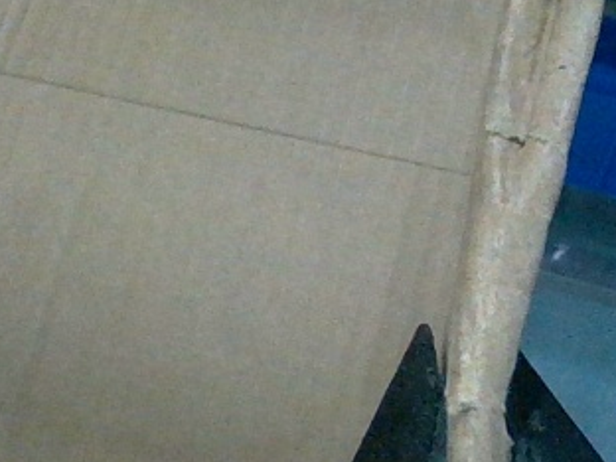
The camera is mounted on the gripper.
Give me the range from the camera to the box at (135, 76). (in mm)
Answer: 288 millimeters
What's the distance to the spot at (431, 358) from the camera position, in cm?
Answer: 8.4 centimeters
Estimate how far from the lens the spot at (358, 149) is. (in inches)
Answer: 10.5 inches
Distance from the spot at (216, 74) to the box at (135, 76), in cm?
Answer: 3.0 centimeters
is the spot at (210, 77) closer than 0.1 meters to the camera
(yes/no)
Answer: No
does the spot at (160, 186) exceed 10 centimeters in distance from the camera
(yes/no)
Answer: Yes
